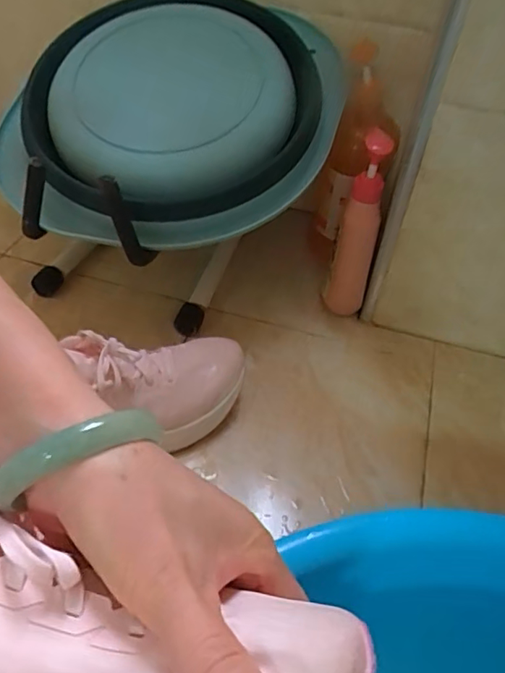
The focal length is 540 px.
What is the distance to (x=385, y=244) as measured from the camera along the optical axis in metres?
0.62

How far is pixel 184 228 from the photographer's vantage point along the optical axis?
0.56 meters

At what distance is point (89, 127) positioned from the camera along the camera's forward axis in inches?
22.34

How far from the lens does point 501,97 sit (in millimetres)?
483

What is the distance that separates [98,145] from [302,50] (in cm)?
26.7

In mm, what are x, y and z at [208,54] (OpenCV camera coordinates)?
(-51, -325, 618)

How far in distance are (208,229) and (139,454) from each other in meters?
0.40

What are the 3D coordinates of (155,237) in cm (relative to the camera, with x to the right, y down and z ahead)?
(-10.0, -10.3, 55.6)

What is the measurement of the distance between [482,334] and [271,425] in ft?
0.99

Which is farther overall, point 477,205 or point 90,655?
point 477,205

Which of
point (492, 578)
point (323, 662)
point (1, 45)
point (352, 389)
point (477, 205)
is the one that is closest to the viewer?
point (323, 662)

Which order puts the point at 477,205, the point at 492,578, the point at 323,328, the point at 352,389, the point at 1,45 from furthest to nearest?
the point at 1,45, the point at 323,328, the point at 352,389, the point at 477,205, the point at 492,578

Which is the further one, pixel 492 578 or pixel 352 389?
pixel 352 389

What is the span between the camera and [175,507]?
0.621 ft

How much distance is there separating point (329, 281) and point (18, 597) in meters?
0.56

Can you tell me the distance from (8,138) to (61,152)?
0.268 feet

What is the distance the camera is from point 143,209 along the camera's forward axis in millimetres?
543

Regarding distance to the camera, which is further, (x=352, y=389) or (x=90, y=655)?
(x=352, y=389)

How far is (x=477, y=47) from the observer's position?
19.00 inches

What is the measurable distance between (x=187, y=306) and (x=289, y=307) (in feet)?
0.44

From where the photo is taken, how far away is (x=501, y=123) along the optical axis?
19.56 inches

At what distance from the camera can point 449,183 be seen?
54.3cm

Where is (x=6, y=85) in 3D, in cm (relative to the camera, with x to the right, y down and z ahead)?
(-47.9, -48.9, 104.4)
